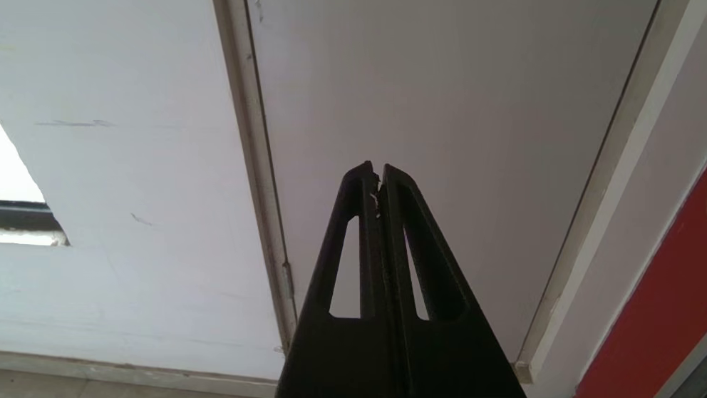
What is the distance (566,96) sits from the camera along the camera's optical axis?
2.130 feet

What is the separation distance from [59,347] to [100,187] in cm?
64.3

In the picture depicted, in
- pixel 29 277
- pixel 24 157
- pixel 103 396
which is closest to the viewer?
pixel 24 157

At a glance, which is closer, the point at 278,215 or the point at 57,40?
the point at 57,40

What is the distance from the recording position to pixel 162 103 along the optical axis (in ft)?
2.227

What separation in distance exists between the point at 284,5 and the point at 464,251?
516 millimetres

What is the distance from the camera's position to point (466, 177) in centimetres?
74.9

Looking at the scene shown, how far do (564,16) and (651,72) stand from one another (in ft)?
0.469

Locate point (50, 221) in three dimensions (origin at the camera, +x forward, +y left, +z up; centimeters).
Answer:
(91.5, 61.6, -4.5)

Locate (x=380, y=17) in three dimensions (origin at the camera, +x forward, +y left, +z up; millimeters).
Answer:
(606, -35, 236)

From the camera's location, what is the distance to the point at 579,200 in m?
0.757

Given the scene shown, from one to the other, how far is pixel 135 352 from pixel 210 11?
913 millimetres

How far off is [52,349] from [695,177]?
1.436 m

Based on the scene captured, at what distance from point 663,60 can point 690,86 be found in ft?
0.152

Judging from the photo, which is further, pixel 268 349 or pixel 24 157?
pixel 268 349

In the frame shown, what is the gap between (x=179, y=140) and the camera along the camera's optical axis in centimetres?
72.0

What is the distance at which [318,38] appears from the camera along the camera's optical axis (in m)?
0.632

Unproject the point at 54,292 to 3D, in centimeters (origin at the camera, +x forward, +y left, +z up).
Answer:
(101.4, 67.3, -20.9)

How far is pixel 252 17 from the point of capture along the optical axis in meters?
0.622

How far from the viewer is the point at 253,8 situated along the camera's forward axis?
2.020 feet

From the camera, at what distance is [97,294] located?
1003 millimetres

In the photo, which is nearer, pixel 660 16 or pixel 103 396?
pixel 660 16

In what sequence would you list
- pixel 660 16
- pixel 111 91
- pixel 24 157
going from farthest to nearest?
pixel 24 157 > pixel 111 91 > pixel 660 16
